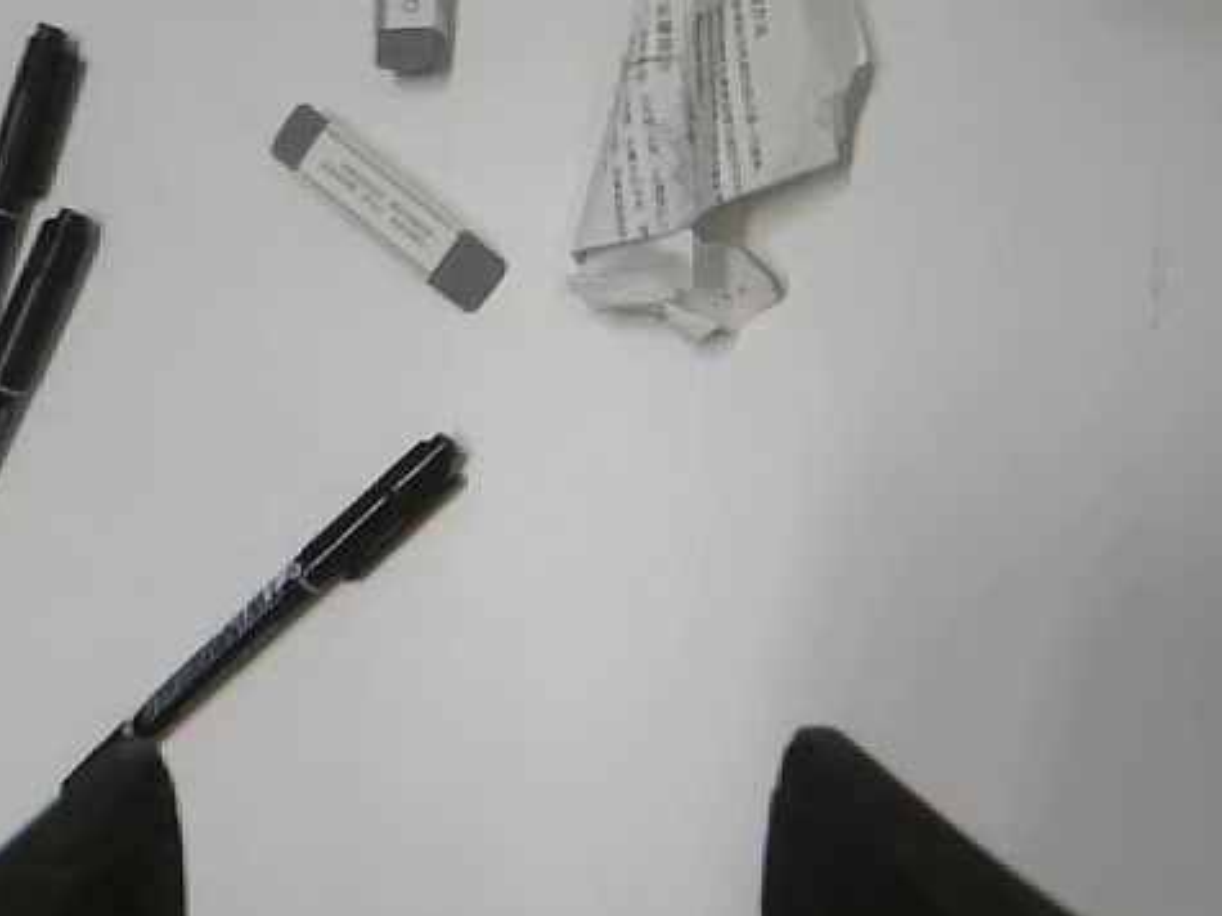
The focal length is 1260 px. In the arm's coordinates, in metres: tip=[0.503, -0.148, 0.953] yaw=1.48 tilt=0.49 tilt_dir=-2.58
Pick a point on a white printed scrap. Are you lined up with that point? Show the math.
White printed scrap: pixel (737, 88)
Spot straight below the gripper: (702, 648)
Gap right in the picture: about 0.008 m
Gap up in the picture: about 0.119 m
Picture right, in the arm's axes = (cos(yaw), sin(yaw)) = (cos(1.48), sin(1.48)) = (0.091, 0.996)
Picture up, in the arm's axes = (-sin(yaw), cos(yaw)) = (-0.996, 0.091)
Move = gap right * picture right + gap up * picture up = 0.008 * (0.091, 0.996) + 0.119 * (-0.996, 0.091) = (-0.118, 0.019) m
Goal = tip + move = (0.503, -0.148) + (-0.118, 0.019) = (0.385, -0.129) m
Length of the move = sqrt((-0.118)^2 + 0.019^2) = 0.120 m
Lined up (within 0.02 m)? 0.120 >= 0.02, so no
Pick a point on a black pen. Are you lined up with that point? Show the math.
Black pen: pixel (29, 328)
Spot straight below the gripper: (702, 648)
Gap right in the picture: about -0.173 m
Gap up in the picture: about 0.080 m
Picture right, in the arm's axes = (cos(yaw), sin(yaw)) = (cos(1.48), sin(1.48)) = (0.091, 0.996)
Picture up, in the arm's axes = (-sin(yaw), cos(yaw)) = (-0.996, 0.091)
Move = gap right * picture right + gap up * picture up = -0.173 * (0.091, 0.996) + 0.080 * (-0.996, 0.091) = (-0.095, -0.165) m
Goal = tip + move = (0.503, -0.148) + (-0.095, -0.165) = (0.408, -0.313) m
Length of the move = sqrt((-0.095)^2 + (-0.165)^2) = 0.190 m
Lined up (within 0.02 m)? 0.190 >= 0.02, so no
